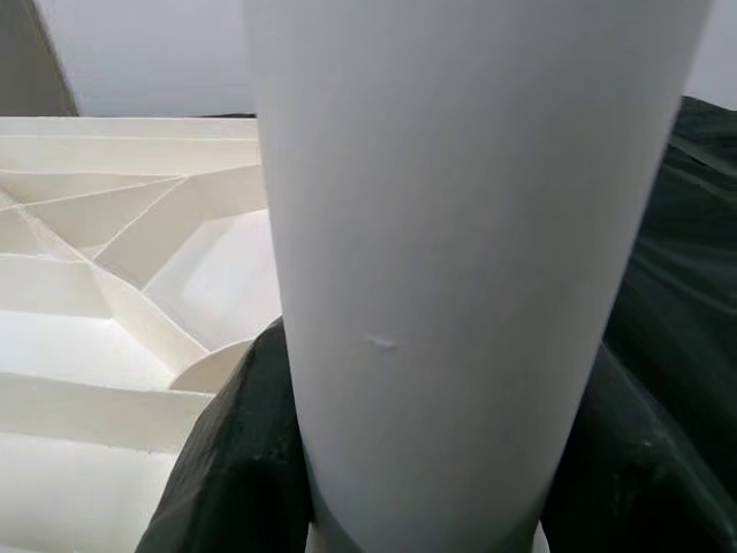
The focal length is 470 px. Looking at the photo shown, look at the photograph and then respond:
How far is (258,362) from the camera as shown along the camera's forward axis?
0.216ft

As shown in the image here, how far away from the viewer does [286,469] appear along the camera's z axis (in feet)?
0.186

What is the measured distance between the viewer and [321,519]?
0.062m

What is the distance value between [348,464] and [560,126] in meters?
0.043

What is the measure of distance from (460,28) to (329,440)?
0.149ft

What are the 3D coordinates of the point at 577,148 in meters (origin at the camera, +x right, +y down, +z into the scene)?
(0.020, -0.012, 0.044)

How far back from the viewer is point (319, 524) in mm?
64

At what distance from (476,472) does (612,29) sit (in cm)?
4.6

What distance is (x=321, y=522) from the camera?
0.063 metres

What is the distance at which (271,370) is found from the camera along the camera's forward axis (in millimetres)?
65

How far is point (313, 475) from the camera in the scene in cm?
6.0

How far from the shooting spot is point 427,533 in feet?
0.184

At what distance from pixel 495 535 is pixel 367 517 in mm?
16

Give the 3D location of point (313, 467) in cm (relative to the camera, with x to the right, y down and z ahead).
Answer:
(-0.7, 2.5, 5.9)

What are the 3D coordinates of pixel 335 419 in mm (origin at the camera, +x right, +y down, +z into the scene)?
(-4, 17, 54)

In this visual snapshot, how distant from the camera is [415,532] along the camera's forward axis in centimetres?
5.6
